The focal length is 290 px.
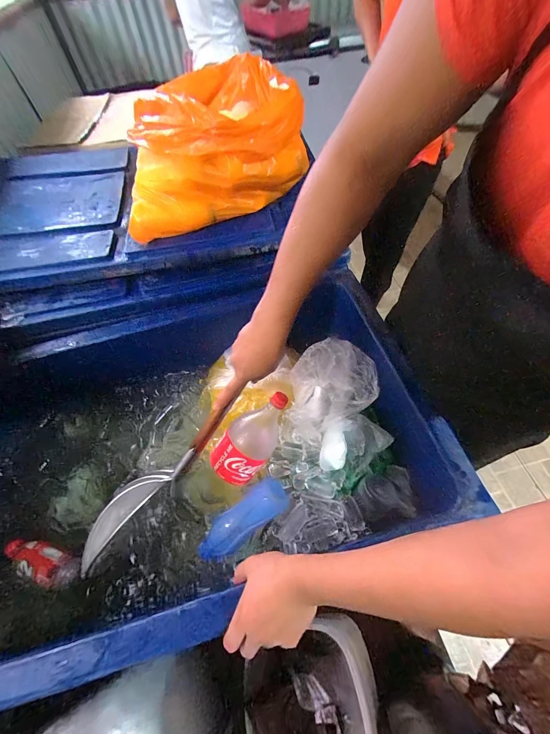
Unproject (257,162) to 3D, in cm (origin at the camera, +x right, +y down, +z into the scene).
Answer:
(-3.4, -40.3, 57.1)

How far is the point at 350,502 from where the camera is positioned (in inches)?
21.99

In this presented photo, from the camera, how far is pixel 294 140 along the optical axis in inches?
23.29

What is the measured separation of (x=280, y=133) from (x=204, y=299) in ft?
1.19

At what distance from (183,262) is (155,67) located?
1749 mm

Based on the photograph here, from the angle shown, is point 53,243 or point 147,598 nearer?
point 147,598

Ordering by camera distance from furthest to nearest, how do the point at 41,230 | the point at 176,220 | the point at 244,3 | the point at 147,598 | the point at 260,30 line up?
the point at 260,30
the point at 244,3
the point at 41,230
the point at 176,220
the point at 147,598

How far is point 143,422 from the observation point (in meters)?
0.71

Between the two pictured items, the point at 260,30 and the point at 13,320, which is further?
the point at 260,30

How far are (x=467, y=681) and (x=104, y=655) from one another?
0.48 m

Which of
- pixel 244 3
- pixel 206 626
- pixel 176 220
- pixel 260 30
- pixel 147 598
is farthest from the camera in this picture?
pixel 260 30

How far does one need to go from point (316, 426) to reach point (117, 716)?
0.55 m

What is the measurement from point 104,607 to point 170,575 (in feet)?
0.40

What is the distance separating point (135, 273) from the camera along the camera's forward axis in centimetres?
63.9

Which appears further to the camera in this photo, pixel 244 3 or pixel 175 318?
pixel 244 3

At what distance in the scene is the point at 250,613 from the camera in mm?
349

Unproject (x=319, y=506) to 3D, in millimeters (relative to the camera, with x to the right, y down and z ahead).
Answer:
(86, 272, 564)

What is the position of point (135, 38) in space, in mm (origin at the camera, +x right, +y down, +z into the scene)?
(-621, -1461, 1292)

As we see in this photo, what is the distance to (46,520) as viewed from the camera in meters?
0.62

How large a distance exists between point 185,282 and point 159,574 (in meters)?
0.60

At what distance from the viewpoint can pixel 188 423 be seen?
698mm

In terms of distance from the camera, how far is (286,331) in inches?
15.06

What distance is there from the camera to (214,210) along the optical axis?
62.6cm
